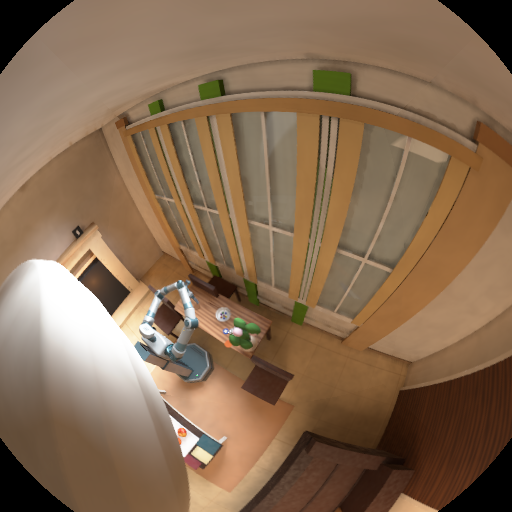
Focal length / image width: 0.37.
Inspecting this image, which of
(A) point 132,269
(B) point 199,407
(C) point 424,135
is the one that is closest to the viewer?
(C) point 424,135

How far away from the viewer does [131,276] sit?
312.3 centimetres

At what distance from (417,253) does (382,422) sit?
2.528 meters

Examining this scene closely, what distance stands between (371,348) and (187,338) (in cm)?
248.7

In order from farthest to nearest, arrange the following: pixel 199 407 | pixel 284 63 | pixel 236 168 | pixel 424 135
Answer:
pixel 199 407, pixel 236 168, pixel 284 63, pixel 424 135

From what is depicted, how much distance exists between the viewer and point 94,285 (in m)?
2.406

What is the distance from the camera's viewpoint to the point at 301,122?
775mm

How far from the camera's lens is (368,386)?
189.6cm

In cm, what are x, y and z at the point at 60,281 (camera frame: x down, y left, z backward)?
(8.6, 65.9, -38.8)

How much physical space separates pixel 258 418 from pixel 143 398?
2271mm

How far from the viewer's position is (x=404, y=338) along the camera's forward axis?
5.321 feet

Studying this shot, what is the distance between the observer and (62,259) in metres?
1.761

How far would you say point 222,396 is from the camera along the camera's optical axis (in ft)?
6.773

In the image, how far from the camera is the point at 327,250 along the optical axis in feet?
4.361

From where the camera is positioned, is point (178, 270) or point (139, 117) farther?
point (178, 270)

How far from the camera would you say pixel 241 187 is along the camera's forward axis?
1329 mm

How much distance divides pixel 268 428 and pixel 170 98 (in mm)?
3659

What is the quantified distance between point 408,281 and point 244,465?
284.4 centimetres

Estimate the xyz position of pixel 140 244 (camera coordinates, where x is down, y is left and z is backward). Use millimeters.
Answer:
(-232, 2326, -3319)

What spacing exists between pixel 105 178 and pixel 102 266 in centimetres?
147.6

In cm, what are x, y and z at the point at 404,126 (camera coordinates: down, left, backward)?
(-56.9, -65.2, -50.6)

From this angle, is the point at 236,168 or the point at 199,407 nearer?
the point at 236,168

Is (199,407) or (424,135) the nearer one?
(424,135)
